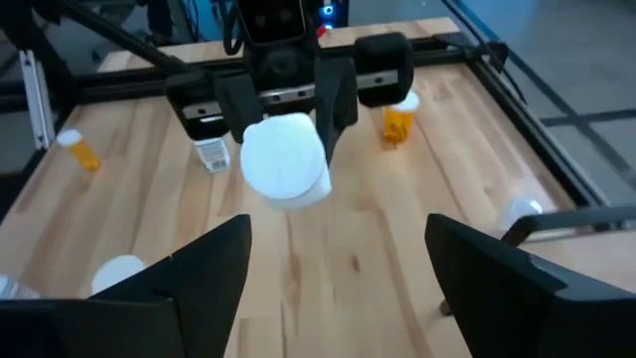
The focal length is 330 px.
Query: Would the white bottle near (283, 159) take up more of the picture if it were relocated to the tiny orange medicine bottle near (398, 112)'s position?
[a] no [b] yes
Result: a
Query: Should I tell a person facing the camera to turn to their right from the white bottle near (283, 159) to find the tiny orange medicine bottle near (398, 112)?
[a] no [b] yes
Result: a
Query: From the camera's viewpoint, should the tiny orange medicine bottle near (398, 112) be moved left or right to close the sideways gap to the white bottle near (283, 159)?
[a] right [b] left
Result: b
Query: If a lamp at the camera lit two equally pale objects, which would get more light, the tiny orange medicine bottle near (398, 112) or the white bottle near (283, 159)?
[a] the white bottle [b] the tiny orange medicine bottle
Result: a
